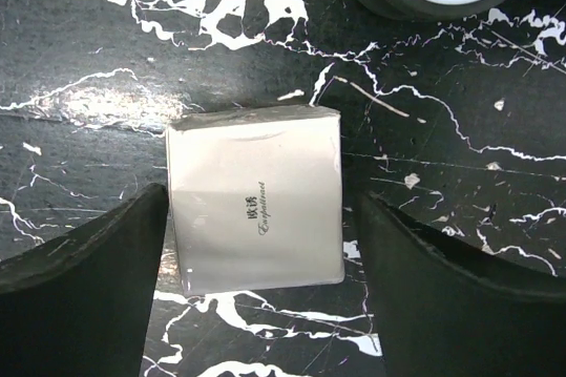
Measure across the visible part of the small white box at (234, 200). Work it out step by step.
Actual span ≈ 5.4 cm
Edge pixels: (171, 206), (341, 192)
Apparent span = sqrt((341 - 171)^2 + (206 - 192)^2) = 171 px
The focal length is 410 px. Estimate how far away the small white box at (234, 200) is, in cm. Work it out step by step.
Depth = focal length * actual span / apparent span = 410 * 5.4 / 171 = 12.9 cm
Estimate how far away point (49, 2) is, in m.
0.168
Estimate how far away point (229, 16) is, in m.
0.168
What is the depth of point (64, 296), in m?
0.074
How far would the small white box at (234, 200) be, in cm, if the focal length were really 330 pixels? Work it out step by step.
Depth = focal length * actual span / apparent span = 330 * 5.4 / 171 = 10.4 cm
